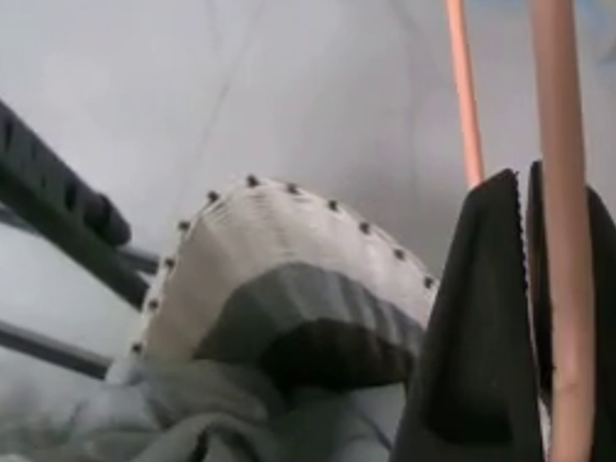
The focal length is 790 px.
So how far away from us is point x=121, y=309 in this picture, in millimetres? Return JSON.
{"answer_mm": 1082}
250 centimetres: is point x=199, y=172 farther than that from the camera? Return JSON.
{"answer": false}
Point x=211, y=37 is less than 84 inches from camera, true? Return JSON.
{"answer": true}
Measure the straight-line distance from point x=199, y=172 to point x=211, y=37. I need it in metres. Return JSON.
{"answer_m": 0.206}
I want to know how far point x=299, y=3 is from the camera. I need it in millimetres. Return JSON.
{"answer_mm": 1191}
